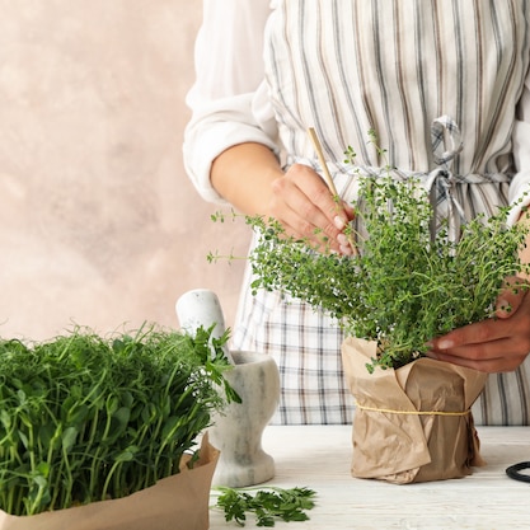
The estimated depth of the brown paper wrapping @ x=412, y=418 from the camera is 1.36 m.
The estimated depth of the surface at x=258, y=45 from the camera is 1.83 m.
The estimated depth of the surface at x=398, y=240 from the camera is 1.31 m.
